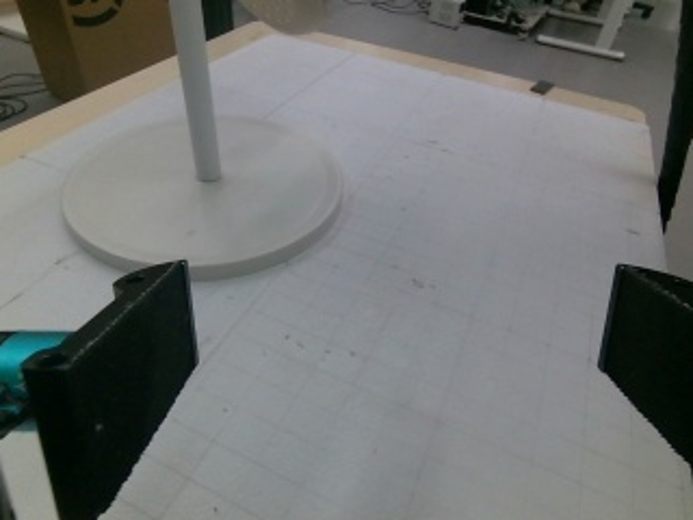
Estimate the distance between the camera and the spot at pixel x=429, y=365.
0.267 metres

Is the spot at pixel x=100, y=222 nearer to the point the photo was taken from than the spot at pixel x=514, y=57? Write 1 for yes and 0 for no.
1

how far away is the spot at pixel x=92, y=445 from the camera in this shot
0.065 metres

What's the difference between how far the spot at pixel x=631, y=187 is and how far the spot at pixel x=170, y=198 is from the camera?
0.088 metres

I want to know how far the spot at pixel x=180, y=477 is from the camera.
0.211 metres

How far is the spot at pixel x=631, y=187 to the spot at pixel x=100, y=222?
0.448 metres

